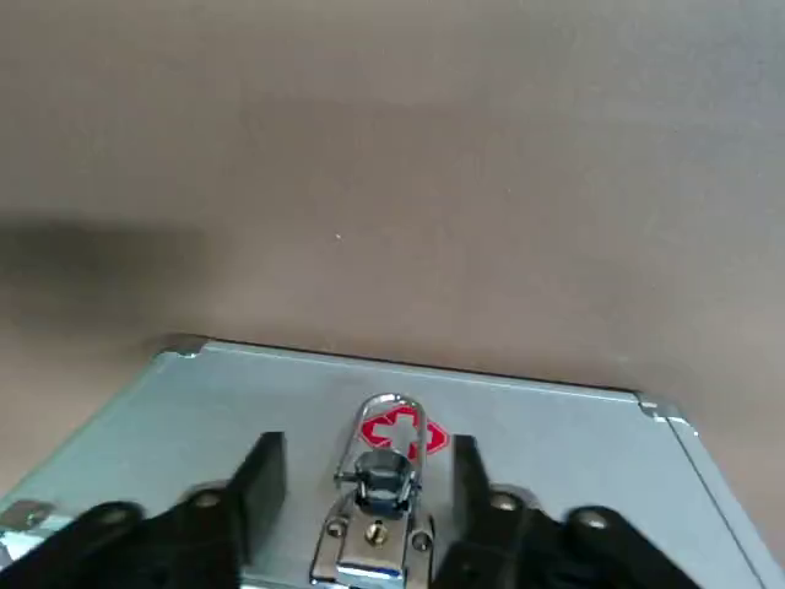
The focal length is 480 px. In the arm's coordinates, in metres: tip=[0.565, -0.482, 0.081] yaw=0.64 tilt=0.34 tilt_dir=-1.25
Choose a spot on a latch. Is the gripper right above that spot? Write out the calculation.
Latch: at (380, 473)
Where the gripper would land: (369, 455)
Offset right in the picture ≈ 0.007 m
Offset up in the picture ≈ 0.009 m, ignoring height (the point only appears below the landing spot because of the viewpoint)
Picture right, in the arm's axes = (cos(yaw), sin(yaw)) = (cos(0.64), sin(0.64)) = (0.802, 0.597)
Picture up, in the arm's axes = (-sin(yaw), cos(yaw)) = (-0.597, 0.802)
Move = offset right × picture right + offset up × picture up = 0.007 × (0.802, 0.597) + 0.009 × (-0.597, 0.802) = (0.000, 0.011) m
Target = tip + move = (0.565, -0.482) + (0.000, 0.011) = (0.565, -0.471) m
Length of the move = √(0.000² + 0.011²) = 0.011 m
Lined up (within 0.02 m)? 0.011 < 0.02, so yes
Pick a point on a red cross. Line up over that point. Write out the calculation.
Red cross: at (401, 433)
Where the gripper would land: (369, 455)
Offset right in the picture ≈ 0.008 m
Offset up in the picture ≈ -0.007 m, ignoring height (the point only appears above the landing spot because of the viewpoint)
Picture right, in the arm's axes = (cos(yaw), sin(yaw)) = (cos(0.64), sin(0.64)) = (0.802, 0.597)
Picture up, in the arm's axes = (-sin(yaw), cos(yaw)) = (-0.597, 0.802)
Move = offset right × picture right + offset up × picture up = 0.008 × (0.802, 0.597) + (-0.007) × (-0.597, 0.802) = (0.011, -0.001) m
Target = tip + move = (0.565, -0.482) + (0.011, -0.001) = (0.576, -0.483) m
Length of the move = √(0.011² + (-0.001)²) = 0.011 m
Already lined up (within 0.02 m)? 0.011 < 0.02, so yes
